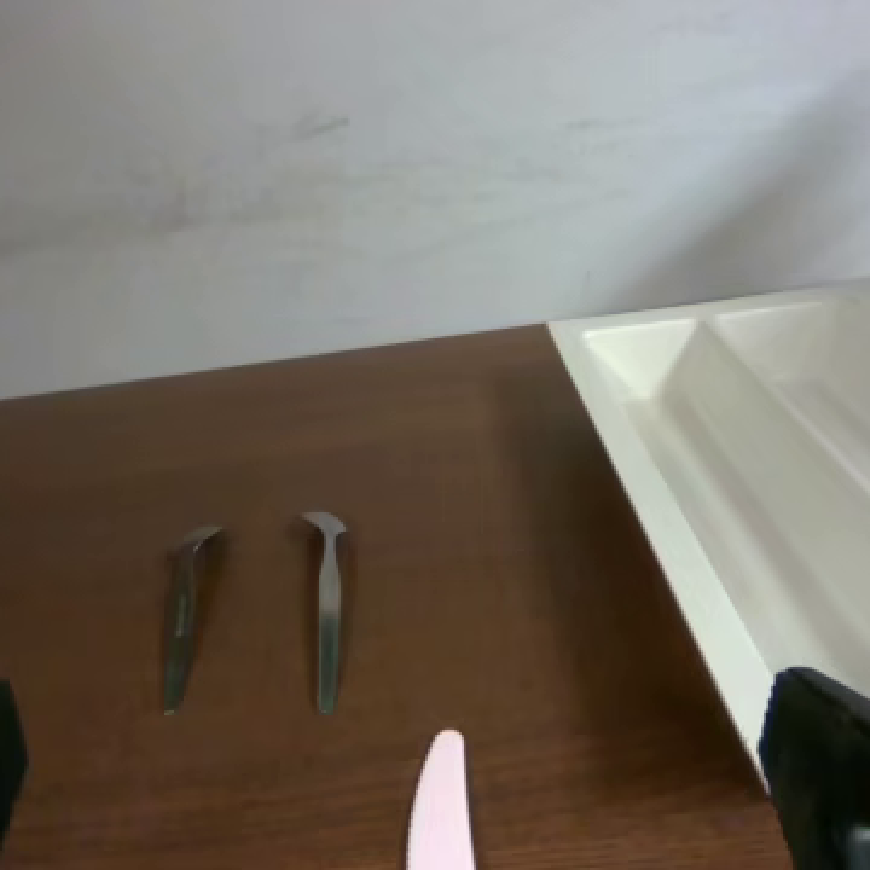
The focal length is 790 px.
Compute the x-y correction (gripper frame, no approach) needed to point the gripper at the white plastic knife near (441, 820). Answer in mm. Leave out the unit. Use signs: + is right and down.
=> (15, 162)
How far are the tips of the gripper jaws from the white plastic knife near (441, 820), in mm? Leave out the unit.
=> 197
